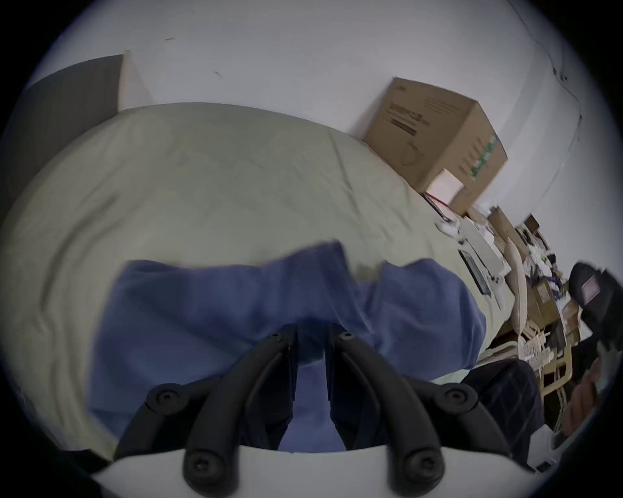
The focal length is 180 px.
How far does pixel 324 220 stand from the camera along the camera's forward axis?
275 millimetres

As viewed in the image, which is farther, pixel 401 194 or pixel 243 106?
pixel 243 106

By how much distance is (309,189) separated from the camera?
0.321m

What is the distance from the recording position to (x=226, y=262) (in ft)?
0.570

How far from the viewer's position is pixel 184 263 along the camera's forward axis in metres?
0.154

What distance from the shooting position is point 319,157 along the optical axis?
1.498 ft

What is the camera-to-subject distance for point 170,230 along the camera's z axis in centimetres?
16.8

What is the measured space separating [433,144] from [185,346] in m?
0.927

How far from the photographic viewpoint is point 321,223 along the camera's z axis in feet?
0.875

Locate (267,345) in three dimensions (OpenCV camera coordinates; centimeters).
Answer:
(-2.2, 4.7, 8.1)

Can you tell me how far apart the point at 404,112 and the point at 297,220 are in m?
0.943

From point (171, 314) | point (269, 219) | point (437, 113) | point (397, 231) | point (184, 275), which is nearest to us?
point (171, 314)

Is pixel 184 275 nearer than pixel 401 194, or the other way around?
pixel 184 275

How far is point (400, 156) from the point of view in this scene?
2.464 feet

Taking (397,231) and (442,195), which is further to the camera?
(442,195)

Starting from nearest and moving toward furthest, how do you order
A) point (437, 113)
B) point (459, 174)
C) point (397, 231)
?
point (397, 231) < point (437, 113) < point (459, 174)

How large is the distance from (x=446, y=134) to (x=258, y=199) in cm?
77.2

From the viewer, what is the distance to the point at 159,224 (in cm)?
16.6

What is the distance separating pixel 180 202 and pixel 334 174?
328mm

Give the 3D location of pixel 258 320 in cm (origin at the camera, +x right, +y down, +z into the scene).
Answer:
(-4.6, 6.2, 14.9)

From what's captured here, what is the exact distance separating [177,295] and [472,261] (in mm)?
732

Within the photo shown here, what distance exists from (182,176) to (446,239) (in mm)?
657

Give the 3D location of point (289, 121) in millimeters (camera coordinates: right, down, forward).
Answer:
(-97, -563, 679)
